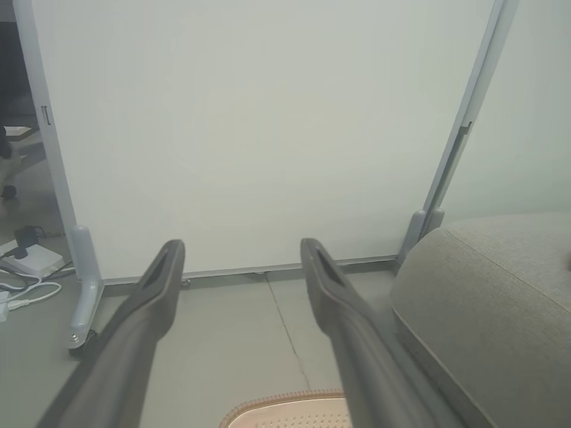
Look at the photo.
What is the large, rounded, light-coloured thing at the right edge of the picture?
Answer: It is a padded, fabric-covered piece of furniture, like part of a sofa or an ottoman.
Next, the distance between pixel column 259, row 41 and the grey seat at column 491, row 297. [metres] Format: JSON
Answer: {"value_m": 0.617}
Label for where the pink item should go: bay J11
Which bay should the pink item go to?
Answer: Bay J11
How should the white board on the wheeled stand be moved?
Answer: Push it slowly by its frame so that it rolls without tipping over.
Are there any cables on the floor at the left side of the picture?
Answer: Yes, there are cables lying on the floor on the left.
